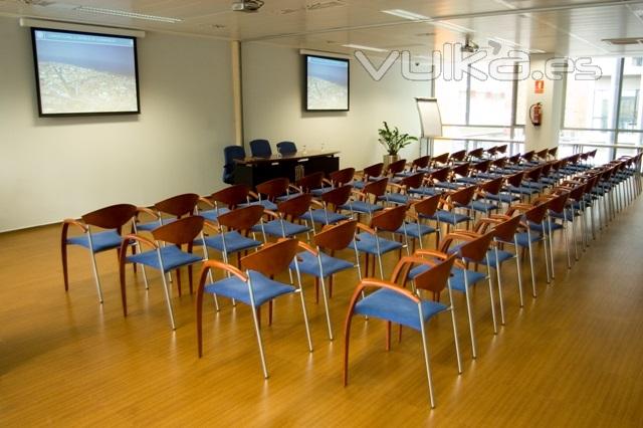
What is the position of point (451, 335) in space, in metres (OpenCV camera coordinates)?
(1.01, 0.94, 4.17)

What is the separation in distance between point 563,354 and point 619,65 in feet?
40.9

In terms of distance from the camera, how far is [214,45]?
33.0 ft

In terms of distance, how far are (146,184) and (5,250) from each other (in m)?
2.90

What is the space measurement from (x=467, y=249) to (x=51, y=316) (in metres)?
3.45

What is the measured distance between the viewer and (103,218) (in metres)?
4.80

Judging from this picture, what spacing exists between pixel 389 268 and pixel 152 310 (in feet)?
8.26

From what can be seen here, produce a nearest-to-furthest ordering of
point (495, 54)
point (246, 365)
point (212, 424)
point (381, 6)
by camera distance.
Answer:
point (212, 424) < point (246, 365) < point (381, 6) < point (495, 54)

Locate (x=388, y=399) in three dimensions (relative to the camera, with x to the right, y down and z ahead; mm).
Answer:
(405, 1124, 3264)

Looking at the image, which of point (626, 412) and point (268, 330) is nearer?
point (626, 412)

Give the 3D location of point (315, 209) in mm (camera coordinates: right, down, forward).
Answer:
(-71, -58, 6875)

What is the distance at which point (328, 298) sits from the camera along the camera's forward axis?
4.93 metres

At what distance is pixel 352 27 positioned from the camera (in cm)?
864

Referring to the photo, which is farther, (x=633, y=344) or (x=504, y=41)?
(x=504, y=41)

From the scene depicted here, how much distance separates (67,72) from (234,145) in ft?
11.4

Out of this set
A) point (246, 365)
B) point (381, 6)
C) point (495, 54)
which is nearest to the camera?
point (246, 365)

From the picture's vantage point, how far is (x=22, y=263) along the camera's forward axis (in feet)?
20.0

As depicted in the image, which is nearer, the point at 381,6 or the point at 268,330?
the point at 268,330

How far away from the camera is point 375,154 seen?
48.0ft

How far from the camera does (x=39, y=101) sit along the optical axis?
301 inches

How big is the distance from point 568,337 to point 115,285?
410 centimetres

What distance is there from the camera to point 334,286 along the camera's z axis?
5.27m

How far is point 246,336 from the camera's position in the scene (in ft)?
13.6
